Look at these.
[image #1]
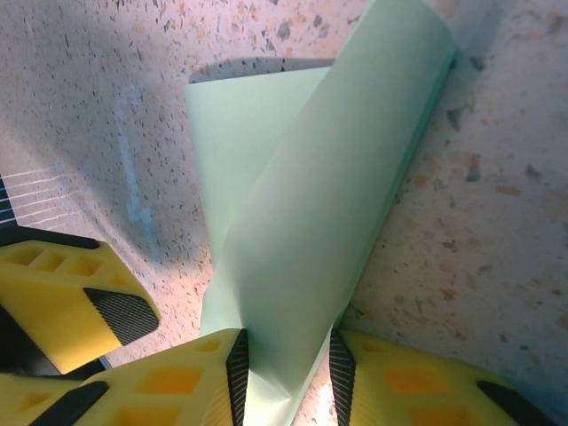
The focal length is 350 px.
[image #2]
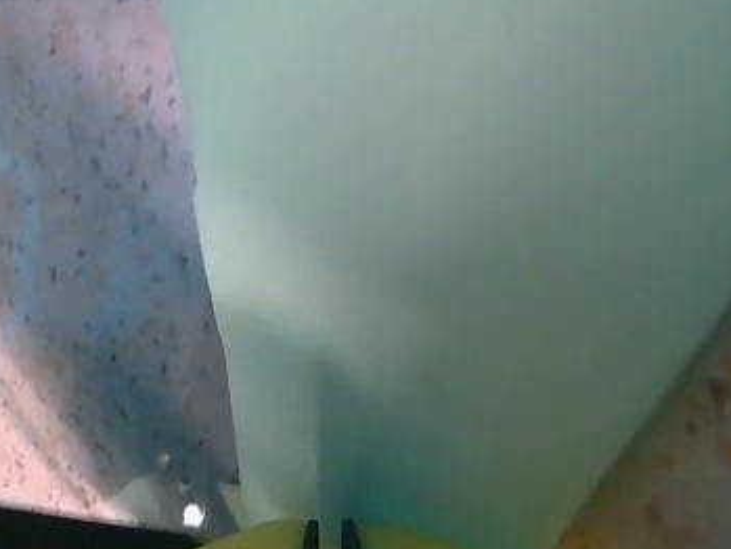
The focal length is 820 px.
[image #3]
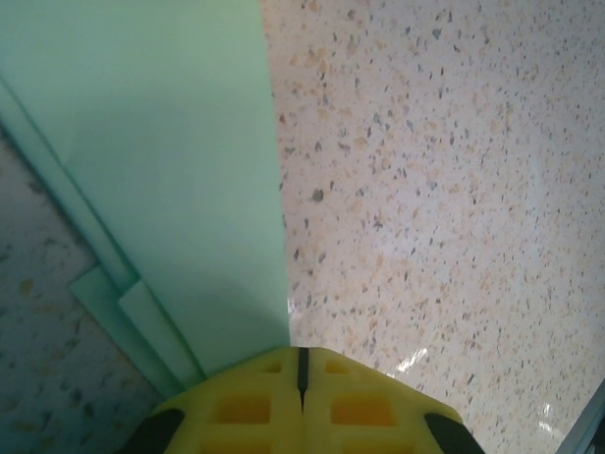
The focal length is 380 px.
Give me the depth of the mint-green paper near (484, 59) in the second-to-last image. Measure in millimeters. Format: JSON {"estimate_mm": 66}
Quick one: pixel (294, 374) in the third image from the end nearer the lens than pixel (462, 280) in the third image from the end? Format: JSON {"estimate": false}
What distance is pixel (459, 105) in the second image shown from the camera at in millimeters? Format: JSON {"estimate_mm": 70}
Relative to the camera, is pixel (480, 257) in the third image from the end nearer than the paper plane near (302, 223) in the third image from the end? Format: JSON {"estimate": true}
